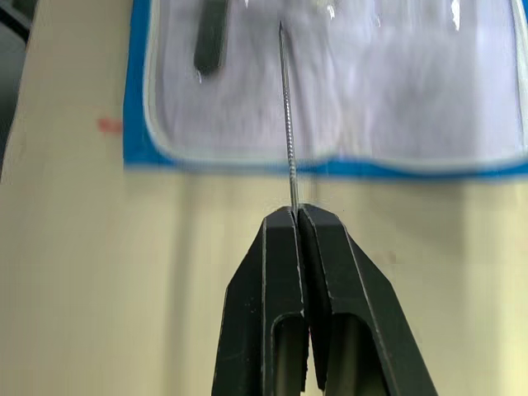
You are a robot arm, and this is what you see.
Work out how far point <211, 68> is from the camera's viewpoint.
13.1 centimeters.
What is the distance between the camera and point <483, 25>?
15.8 centimeters.
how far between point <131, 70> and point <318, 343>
11.8 centimeters.
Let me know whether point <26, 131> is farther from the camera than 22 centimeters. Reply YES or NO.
NO.
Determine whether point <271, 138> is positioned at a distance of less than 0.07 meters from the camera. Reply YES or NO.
NO.
